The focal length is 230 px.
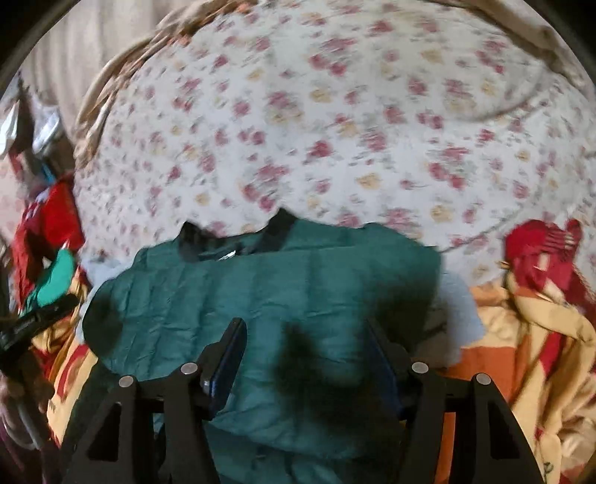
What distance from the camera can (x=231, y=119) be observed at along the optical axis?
283mm

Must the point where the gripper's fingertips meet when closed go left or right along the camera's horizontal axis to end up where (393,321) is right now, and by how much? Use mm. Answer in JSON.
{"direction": "right", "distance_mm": 66}

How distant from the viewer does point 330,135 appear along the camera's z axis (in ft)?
0.889

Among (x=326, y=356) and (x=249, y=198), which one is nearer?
(x=326, y=356)

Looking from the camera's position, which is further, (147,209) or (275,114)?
(147,209)

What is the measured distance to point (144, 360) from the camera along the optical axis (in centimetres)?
16.5

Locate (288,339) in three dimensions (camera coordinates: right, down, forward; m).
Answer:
(-0.008, 0.055, 0.161)

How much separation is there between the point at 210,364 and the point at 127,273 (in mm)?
272

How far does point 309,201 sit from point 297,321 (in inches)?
6.78

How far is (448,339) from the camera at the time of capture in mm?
181

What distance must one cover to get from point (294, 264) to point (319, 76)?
262 mm

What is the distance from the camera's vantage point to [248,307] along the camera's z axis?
7.18 inches

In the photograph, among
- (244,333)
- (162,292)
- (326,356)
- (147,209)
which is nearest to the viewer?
(244,333)

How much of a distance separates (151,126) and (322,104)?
328 millimetres

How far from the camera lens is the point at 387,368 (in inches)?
2.94

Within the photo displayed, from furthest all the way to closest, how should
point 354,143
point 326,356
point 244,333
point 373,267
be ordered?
point 354,143
point 373,267
point 326,356
point 244,333

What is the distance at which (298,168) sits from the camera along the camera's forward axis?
0.940 ft

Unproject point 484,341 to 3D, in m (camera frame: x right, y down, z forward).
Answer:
(0.216, 0.092, 0.194)

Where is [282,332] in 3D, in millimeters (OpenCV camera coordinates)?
(-13, 51, 165)

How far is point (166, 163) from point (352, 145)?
31.9 centimetres

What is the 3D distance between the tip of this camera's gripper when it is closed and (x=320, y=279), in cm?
5.7

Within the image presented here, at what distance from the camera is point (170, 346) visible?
6.68 inches

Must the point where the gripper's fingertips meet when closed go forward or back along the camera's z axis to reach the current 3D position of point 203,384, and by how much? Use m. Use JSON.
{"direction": "back", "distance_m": 0.064}

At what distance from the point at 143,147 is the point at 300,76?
1.102 ft

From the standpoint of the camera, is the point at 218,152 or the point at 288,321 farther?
the point at 218,152

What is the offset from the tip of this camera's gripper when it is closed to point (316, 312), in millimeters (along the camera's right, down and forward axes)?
(11, 0, 38)

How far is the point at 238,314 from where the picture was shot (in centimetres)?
18.1
